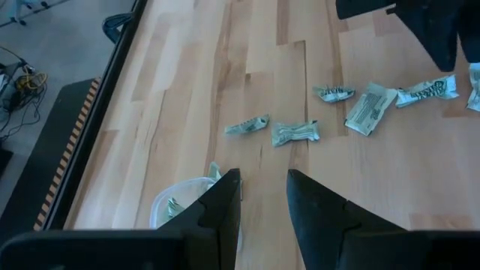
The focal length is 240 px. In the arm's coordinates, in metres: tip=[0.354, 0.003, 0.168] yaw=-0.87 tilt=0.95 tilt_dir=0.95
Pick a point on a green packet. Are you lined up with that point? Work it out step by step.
Green packet: at (302, 130)
Spot straight below the gripper: (306, 238)
Offset right in the image ≈ 0.013 m
Offset up in the image ≈ 0.110 m
Image right, in the arm's axes = (cos(yaw), sin(yaw)) = (cos(-0.87), sin(-0.87)) = (0.645, -0.764)
Image up, in the arm's axes = (-sin(yaw), cos(yaw)) = (0.764, 0.645)
Move = offset right × image right + offset up × image up = 0.013 × (0.645, -0.764) + 0.110 × (0.764, 0.645) = (0.092, 0.061) m
New position = tip + move = (0.354, 0.003) + (0.092, 0.061) = (0.446, 0.064) m
Distance to move = √(0.092² + 0.061²) = 0.110 m
Lined up (within 0.02 m)? 0.110 ≥ 0.02, so no
